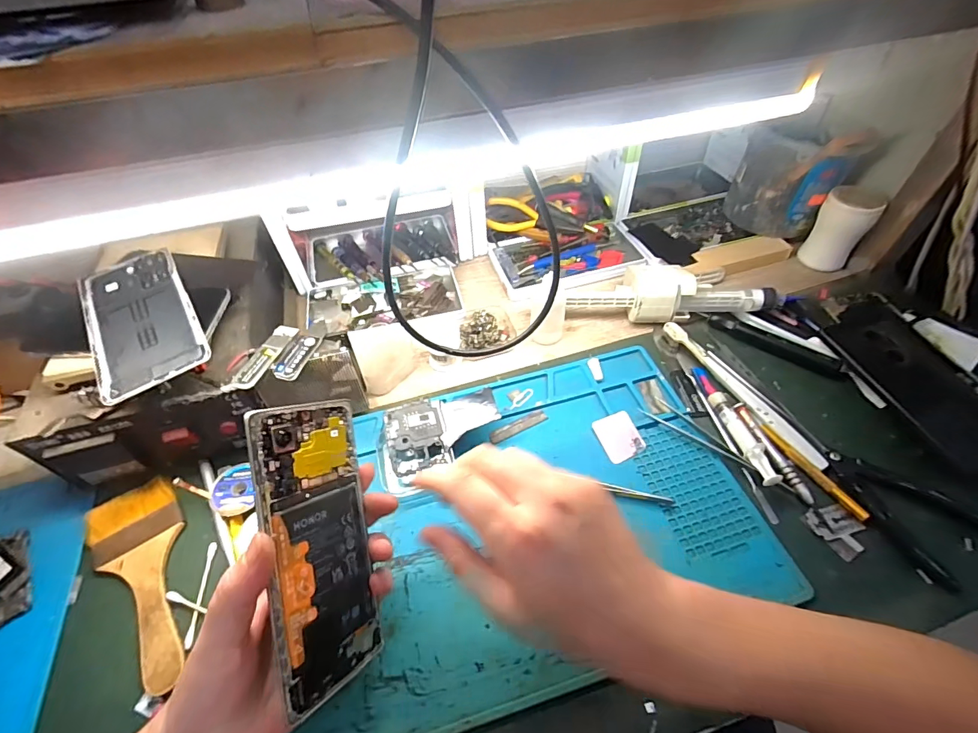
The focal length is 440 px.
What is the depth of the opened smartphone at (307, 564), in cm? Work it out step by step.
Opposite edges: (293, 405), (331, 696)
True span parallel to the image plane: about 17.2 cm
Apparent span = sqrt((331 - 293)^2 + (696 - 405)^2) = 293 px
Depth = focal length * true span / apparent span = 440 * 17.2 / 293 = 25.8 cm
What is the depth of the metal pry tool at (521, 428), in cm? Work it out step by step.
Opposite edges: (489, 441), (545, 413)
True span parallel to the image plane: about 5.7 cm
Apparent span = sqrt((545 - 489)^2 + (441 - 413)^2) = 63 px
Depth = focal length * true span / apparent span = 440 * 5.7 / 63 = 39.8 cm
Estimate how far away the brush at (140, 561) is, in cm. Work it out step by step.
Opposite edges: (109, 500), (171, 690)
True span parallel to the image plane: about 15.0 cm
Apparent span = sqrt((171 - 109)^2 + (690 - 500)^2) = 200 px
Depth = focal length * true span / apparent span = 440 * 15.0 / 200 = 33.0 cm
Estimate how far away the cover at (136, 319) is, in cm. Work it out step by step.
Opposite edges: (110, 268), (160, 385)
True span parallel to the image plane: about 10.2 cm
Apparent span = sqrt((160 - 110)^2 + (385 - 268)^2) = 127 px
Depth = focal length * true span / apparent span = 440 * 10.2 / 127 = 35.3 cm
